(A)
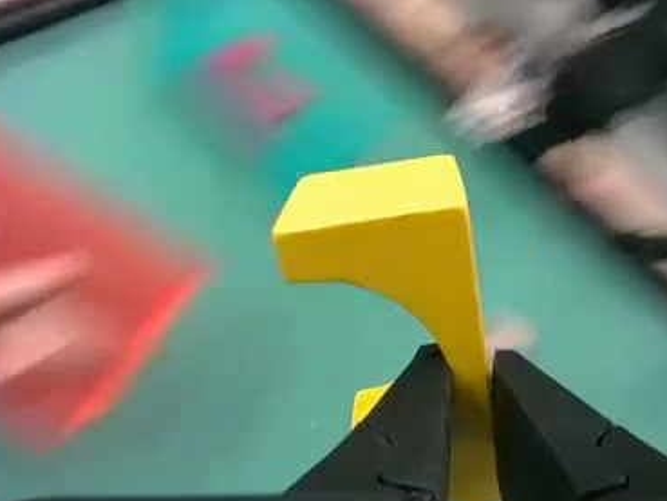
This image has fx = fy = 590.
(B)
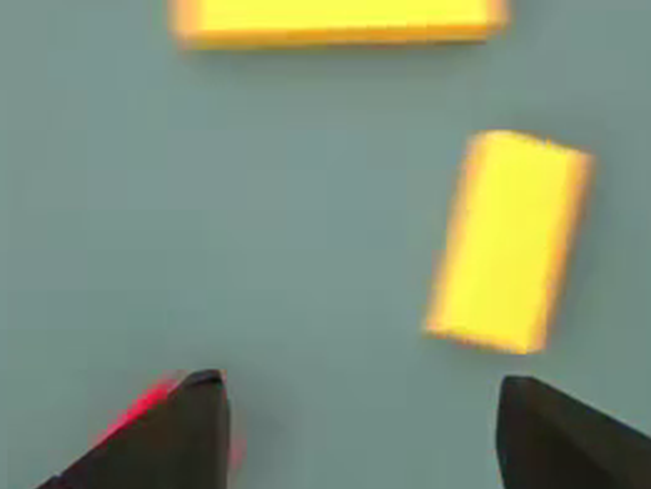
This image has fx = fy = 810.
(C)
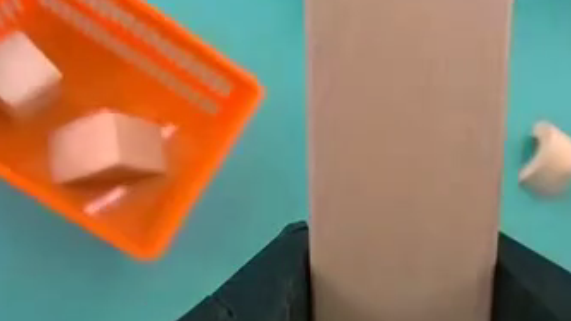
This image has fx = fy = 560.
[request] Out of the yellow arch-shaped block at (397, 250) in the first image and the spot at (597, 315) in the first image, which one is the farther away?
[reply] the spot at (597, 315) in the first image
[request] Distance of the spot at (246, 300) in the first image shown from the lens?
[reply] 42.3 centimeters
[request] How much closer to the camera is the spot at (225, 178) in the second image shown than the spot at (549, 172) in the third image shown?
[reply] 17.0 centimeters
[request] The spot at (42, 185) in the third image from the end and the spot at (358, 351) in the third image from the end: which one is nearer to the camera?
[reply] the spot at (42, 185) in the third image from the end
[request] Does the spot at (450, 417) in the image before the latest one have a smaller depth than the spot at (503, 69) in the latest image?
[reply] nope
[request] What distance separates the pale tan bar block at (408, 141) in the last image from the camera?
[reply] 8.4 centimeters
